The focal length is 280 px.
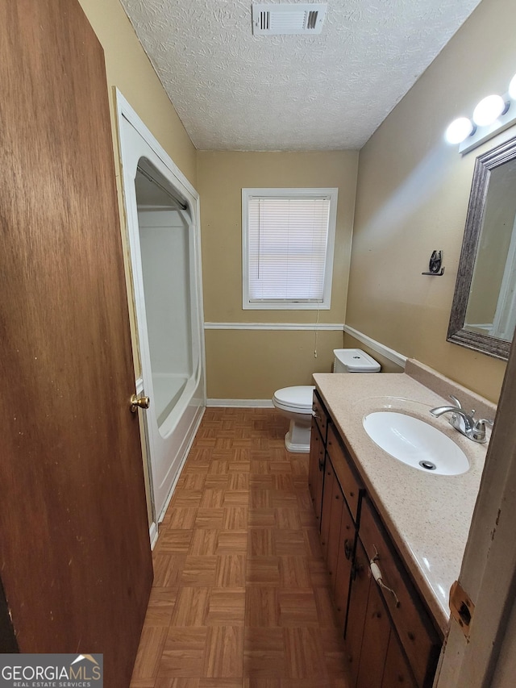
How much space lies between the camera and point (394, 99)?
5.49ft

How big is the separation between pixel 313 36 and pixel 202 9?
0.49m

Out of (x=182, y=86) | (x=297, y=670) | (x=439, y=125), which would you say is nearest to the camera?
(x=297, y=670)

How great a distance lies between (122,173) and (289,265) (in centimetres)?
174

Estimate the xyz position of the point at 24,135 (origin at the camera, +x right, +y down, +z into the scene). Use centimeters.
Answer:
(-42, -37, 50)

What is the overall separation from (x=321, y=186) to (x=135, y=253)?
1.89 m

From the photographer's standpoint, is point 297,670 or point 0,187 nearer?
point 0,187

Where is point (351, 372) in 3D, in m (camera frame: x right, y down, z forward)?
(0.65, 0.20, 1.91)

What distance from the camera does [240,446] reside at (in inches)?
89.5

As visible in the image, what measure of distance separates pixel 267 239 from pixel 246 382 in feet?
4.70

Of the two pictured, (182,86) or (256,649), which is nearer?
(256,649)

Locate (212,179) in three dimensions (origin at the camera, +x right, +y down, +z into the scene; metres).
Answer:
(-0.40, -1.45, 2.44)

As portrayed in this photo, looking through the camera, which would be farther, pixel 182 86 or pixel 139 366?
pixel 182 86

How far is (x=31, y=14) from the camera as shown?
0.52m

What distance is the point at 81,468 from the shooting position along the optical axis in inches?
26.3

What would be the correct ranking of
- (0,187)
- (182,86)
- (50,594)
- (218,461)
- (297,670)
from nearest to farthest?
(0,187) → (50,594) → (297,670) → (182,86) → (218,461)

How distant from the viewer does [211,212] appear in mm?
2500

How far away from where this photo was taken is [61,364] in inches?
23.5

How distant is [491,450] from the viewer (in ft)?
1.03

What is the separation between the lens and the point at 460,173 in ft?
3.88

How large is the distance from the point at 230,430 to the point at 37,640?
202 centimetres

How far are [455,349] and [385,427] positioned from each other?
1.55ft

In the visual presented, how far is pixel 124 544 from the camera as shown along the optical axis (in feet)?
2.98
